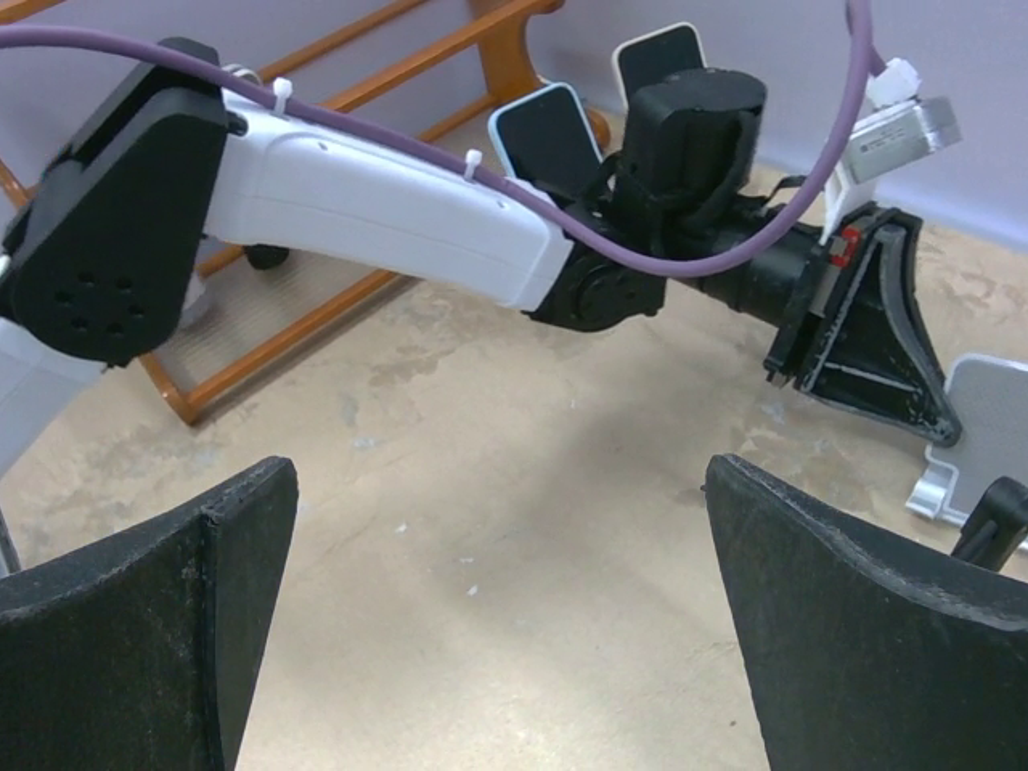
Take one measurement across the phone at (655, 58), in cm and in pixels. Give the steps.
Real span ≈ 7.5 cm
Edges: (617, 79), (698, 37)
Span in the image = √((698 − 617)² + (79 − 37)²) = 91 px
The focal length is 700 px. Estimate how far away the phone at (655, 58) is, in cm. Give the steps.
Depth = focal length × real span ÷ span in the image = 700 × 7.5 ÷ 91 = 57.7 cm
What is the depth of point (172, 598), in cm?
9.5
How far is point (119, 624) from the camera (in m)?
0.082
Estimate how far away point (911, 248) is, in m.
0.363
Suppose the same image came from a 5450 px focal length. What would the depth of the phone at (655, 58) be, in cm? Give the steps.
Depth = focal length × real span ÷ span in the image = 5450 × 7.5 ÷ 91 = 449.2 cm
